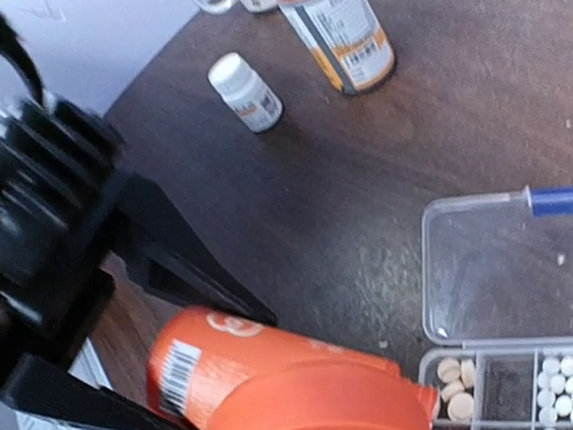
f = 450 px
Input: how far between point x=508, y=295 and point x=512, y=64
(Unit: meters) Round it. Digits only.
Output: 0.16
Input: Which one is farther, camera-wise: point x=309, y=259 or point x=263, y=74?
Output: point x=263, y=74
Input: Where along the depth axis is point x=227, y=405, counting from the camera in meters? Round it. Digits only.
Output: 0.08
